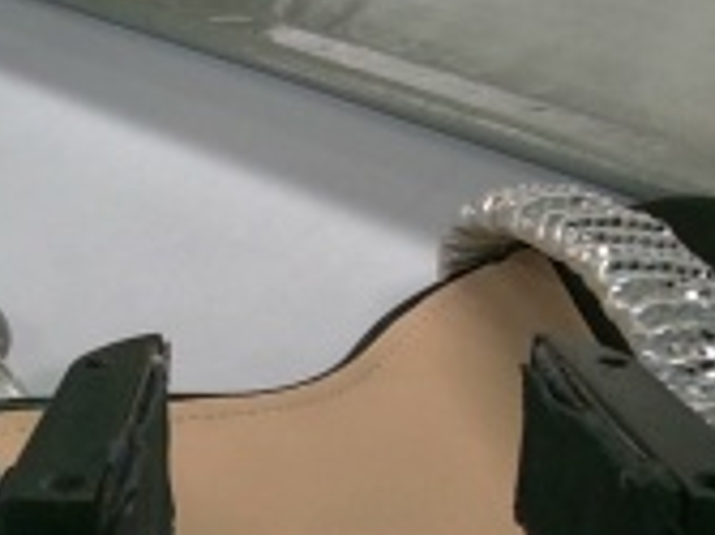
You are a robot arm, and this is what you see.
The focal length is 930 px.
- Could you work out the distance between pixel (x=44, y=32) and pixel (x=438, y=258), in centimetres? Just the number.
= 19.9
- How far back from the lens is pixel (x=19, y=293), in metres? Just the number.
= 0.245
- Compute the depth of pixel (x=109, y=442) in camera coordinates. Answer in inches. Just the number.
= 3.1
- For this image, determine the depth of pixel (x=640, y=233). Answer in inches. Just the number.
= 7.6
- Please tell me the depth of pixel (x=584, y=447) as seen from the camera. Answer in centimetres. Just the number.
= 8.6
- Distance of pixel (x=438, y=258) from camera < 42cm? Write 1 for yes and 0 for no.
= 1
